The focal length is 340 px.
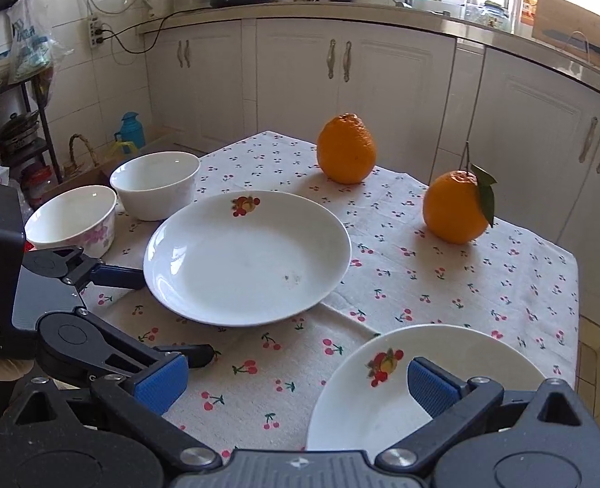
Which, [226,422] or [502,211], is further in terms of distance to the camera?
[502,211]

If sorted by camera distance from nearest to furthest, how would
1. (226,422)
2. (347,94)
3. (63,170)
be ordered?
(226,422) < (347,94) < (63,170)

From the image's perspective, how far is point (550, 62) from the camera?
61.0 cm

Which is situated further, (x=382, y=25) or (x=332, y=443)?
(x=382, y=25)

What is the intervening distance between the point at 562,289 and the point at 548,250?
0.258ft

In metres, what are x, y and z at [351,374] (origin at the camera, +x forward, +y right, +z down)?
(0.199, 0.032, 0.080)

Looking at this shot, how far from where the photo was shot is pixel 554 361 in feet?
0.790

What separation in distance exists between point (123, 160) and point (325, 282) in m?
1.324

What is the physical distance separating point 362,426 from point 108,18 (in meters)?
1.998

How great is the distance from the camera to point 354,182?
455 mm

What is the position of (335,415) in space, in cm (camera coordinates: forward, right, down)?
(18.3, 2.1, 10.1)

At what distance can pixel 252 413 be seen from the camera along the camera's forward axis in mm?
207

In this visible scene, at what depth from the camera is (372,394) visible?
205 mm

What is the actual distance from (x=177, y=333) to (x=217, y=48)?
1423 mm

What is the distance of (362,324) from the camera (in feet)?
0.875

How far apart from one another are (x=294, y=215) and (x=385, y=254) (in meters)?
0.102

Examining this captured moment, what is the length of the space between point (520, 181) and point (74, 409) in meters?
1.094

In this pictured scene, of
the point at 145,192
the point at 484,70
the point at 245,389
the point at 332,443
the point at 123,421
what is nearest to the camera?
the point at 123,421

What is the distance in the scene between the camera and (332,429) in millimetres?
178

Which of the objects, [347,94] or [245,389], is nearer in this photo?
[245,389]

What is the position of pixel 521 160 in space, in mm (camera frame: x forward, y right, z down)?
(829, 642, -259)

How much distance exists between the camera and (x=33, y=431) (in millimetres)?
48

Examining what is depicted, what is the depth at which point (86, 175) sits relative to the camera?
98.9cm
